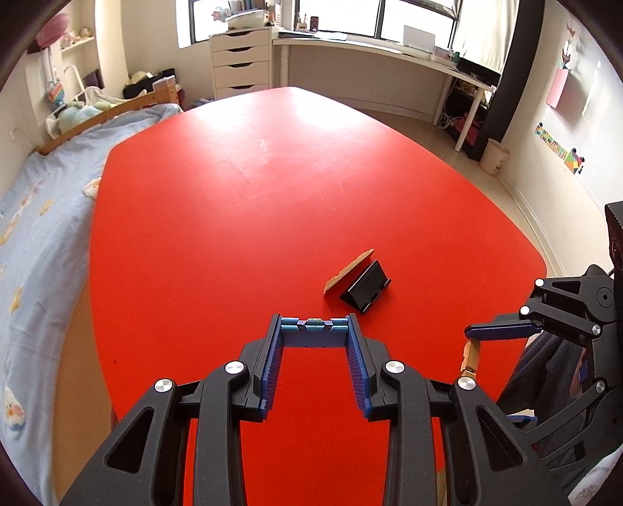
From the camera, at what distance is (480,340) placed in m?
0.14

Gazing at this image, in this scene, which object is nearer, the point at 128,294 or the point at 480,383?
the point at 480,383

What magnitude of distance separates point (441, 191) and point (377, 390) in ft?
0.99

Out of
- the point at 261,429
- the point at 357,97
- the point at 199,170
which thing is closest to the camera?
the point at 261,429

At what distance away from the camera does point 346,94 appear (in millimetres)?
1562

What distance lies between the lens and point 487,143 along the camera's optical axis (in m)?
1.21

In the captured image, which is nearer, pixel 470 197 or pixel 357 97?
pixel 470 197

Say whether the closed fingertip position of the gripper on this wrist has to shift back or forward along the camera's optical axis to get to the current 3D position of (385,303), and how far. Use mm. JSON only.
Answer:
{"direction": "forward", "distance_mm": 60}

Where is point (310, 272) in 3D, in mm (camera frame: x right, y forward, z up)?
(-3, 204, -7)

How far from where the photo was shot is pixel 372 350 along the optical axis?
0.294ft

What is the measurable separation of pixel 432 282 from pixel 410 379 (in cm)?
15.8

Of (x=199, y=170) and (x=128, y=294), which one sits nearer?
(x=128, y=294)

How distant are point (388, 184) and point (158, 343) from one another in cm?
30.3

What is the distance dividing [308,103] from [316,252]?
16.17 inches

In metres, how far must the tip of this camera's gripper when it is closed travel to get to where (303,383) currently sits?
0.05

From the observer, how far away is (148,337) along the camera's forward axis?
15.8cm

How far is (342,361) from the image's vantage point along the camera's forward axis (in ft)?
0.53

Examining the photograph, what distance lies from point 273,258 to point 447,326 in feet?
0.55

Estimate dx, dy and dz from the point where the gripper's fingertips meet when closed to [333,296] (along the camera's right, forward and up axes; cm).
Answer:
(1.6, 6.1, 0.9)

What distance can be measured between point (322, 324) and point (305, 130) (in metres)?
0.36

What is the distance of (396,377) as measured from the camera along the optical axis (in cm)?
7.1

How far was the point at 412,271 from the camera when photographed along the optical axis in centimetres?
21.0

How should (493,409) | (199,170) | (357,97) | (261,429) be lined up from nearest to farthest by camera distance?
1. (493,409)
2. (261,429)
3. (199,170)
4. (357,97)

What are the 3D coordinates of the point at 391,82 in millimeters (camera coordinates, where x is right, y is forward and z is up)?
(617, 1439, 1456)

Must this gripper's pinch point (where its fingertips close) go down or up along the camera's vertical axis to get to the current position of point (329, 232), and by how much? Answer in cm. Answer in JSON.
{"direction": "up", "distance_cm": 6.5}

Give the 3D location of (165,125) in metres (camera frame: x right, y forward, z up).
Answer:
(-0.333, 0.391, 0.309)

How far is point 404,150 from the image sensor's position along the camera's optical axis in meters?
0.34
